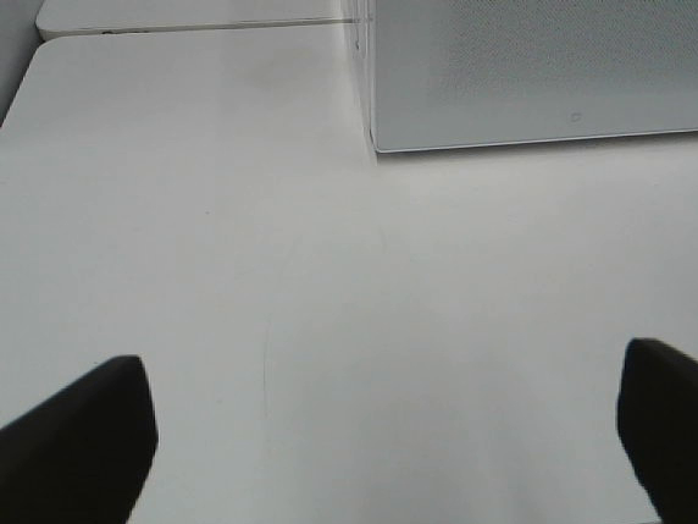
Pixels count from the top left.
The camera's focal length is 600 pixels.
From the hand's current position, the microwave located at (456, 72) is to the right.
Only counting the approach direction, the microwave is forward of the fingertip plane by 0.384 metres.
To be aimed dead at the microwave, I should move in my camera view up.
